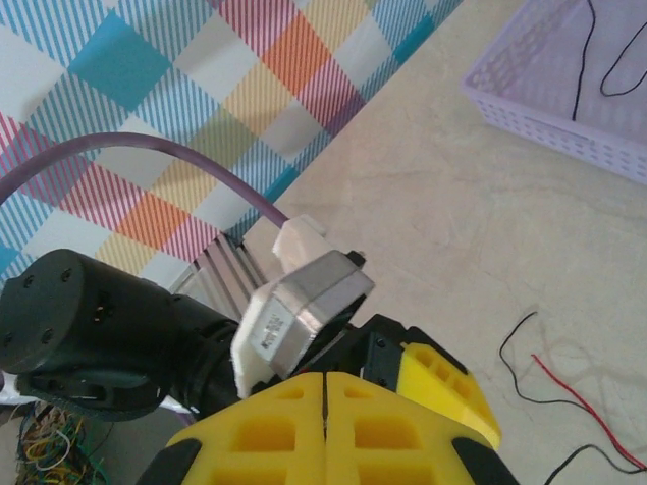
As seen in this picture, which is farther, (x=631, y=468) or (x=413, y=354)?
(x=631, y=468)

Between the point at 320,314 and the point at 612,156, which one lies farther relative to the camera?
the point at 612,156

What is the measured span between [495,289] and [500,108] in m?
0.198

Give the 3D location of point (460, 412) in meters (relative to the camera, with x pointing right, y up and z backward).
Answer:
(0.068, -0.085, -0.200)

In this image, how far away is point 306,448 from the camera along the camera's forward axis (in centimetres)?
6.2

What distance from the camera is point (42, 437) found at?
66.3 cm

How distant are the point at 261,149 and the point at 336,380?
2.043 feet

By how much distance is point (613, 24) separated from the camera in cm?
47.5

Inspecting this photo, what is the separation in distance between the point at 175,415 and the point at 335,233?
375mm

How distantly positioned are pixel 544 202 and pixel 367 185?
235 millimetres

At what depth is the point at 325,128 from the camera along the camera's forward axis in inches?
28.10

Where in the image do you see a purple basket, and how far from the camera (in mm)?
(547, 115), 394 mm

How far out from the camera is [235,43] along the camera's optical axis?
0.547m

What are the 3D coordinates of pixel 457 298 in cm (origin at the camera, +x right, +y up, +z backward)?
(15.3, -6.3, -45.8)

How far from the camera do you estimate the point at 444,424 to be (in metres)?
0.068

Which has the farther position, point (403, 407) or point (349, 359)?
point (349, 359)

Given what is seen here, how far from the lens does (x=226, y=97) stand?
58.5 cm

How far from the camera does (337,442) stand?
63 millimetres
